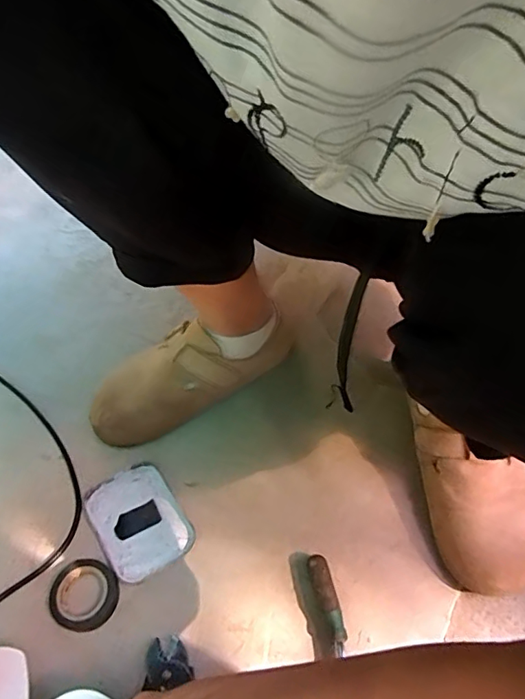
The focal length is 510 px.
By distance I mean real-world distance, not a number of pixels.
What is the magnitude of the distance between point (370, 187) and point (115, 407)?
386 mm

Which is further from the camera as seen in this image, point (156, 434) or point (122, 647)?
point (156, 434)

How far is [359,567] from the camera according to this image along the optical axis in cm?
46.5

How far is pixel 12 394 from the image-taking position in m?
0.581

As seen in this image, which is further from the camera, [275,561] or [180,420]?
[180,420]

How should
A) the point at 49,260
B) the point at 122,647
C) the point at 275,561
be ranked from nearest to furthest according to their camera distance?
the point at 122,647, the point at 275,561, the point at 49,260

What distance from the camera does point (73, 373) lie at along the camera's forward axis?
1.983 ft

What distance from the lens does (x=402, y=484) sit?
519mm

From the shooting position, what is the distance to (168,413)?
0.525 meters

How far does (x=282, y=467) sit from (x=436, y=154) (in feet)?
1.321

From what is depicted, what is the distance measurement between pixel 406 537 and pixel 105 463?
0.999 feet

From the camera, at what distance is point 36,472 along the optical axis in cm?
51.8

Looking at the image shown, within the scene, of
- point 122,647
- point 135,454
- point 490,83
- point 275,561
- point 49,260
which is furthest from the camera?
point 49,260

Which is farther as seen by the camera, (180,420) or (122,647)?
(180,420)

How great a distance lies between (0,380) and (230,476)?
30.3 cm

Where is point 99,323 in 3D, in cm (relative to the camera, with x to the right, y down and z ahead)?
(-21.2, -3.3, 65.5)

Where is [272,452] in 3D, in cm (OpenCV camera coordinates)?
(1.0, 11.0, 53.9)

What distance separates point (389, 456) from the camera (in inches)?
21.38

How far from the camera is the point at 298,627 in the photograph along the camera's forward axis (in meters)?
0.430

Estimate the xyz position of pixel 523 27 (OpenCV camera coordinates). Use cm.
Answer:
(6.8, -8.5, 14.1)

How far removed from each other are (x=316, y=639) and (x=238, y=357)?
26.7 centimetres

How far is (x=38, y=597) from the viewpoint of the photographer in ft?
1.423

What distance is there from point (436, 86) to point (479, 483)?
381mm
